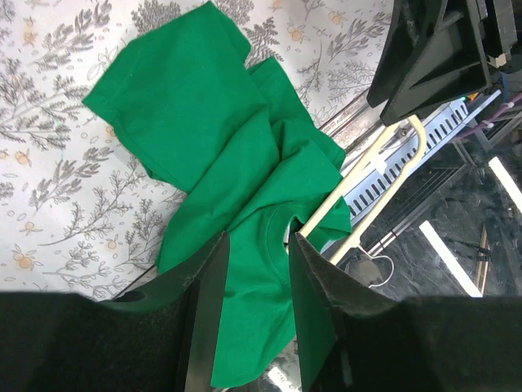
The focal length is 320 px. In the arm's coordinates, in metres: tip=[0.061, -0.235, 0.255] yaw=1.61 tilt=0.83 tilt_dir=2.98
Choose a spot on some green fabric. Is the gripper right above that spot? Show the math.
Green fabric: at (220, 130)
Where the gripper would land: (217, 204)
Error right in the image ≈ 0.004 m
Error up in the image ≈ 0.082 m
Image right, in the arm's axes = (cos(yaw), sin(yaw)) = (cos(1.61), sin(1.61)) = (-0.039, 0.999)
Image up, in the arm's axes = (-sin(yaw), cos(yaw)) = (-0.999, -0.039)
Move = error right · image right + error up · image up = 0.004 · (-0.039, 0.999) + 0.082 · (-0.999, -0.039) = (-0.082, 0.001) m
Target = tip + move = (0.061, -0.235) + (-0.082, 0.001) = (-0.021, -0.234) m
Distance to move = √((-0.082)² + 0.001²) = 0.082 m
Lined up (within 0.02 m)? 0.082 ≥ 0.02, so no
